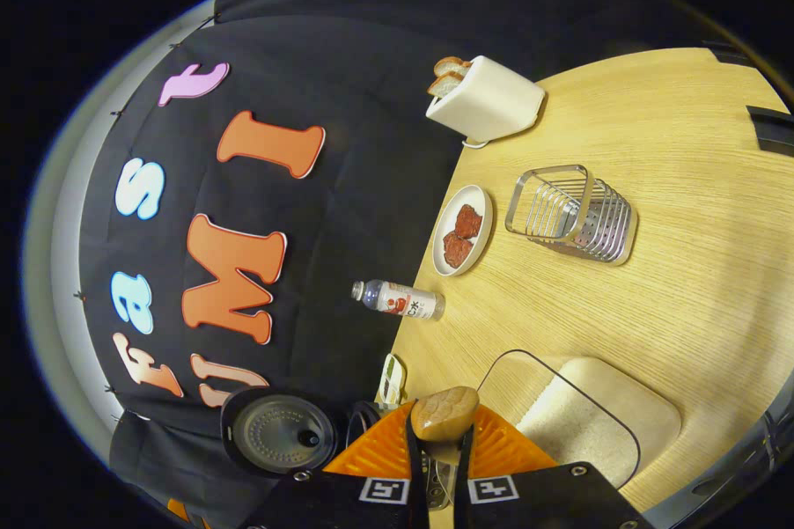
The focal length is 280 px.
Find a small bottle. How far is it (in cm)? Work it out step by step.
Pixel: (398, 297)
Edges: (353, 289), (442, 310)
Apparent size = √((442 − 353)² + (310 − 289)²) = 91 px
Actual size ≈ 18.0 cm
Distance from the camera = focal length × actual size / apparent size = 280 × 18.0 / 91 = 55.4 cm
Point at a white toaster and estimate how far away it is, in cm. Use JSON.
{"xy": [481, 99], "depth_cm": 33.7}
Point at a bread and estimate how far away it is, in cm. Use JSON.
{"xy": [444, 414], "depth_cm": 10.5}
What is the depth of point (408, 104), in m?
0.608
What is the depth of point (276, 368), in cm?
73.6
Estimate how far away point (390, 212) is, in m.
0.704
